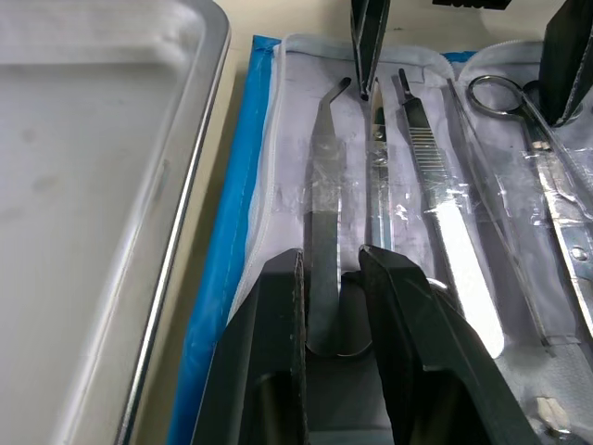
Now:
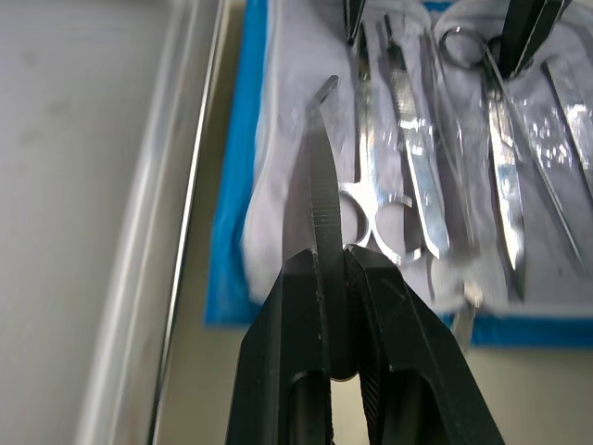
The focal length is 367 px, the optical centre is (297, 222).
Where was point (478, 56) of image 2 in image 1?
[514, 102]
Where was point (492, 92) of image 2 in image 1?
[537, 140]
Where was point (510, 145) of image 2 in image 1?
[571, 200]
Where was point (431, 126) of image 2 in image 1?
[465, 185]
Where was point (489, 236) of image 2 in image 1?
[563, 323]
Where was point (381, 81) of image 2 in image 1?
[399, 137]
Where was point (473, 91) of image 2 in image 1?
[513, 141]
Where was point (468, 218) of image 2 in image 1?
[529, 299]
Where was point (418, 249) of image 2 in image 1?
hidden
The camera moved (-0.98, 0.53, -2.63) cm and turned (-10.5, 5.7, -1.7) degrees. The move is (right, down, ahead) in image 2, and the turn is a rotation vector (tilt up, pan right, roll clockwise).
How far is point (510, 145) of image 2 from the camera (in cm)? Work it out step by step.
In image 1: (571, 200)
Lens distortion: small
Corrected for the turn = (571, 200) rotated by (10.5, -5.7, 1.7) degrees = (525, 142)
Parallax in x = 525 - 510 = 15 px
Pixels from centre = 525 - 297 = 228 px
Depth = (focal length × move right - pixels from centre × move ahead) / parallax = (367 × (-0.98) - 228 × (-2.63)) / 15 = (-359.66 - (-599.64)) / 15 = 239.98 / 15 = 16.0 cm
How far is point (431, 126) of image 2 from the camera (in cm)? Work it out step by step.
In image 1: (465, 185)
Lens distortion: small
Corrected for the turn = (465, 185) rotated by (10.5, -5.7, 1.7) degrees = (429, 122)
Parallax in y = 122 - 126 = -4 px, too small to triangulate
Estimated depth ≈ 15.2 cm
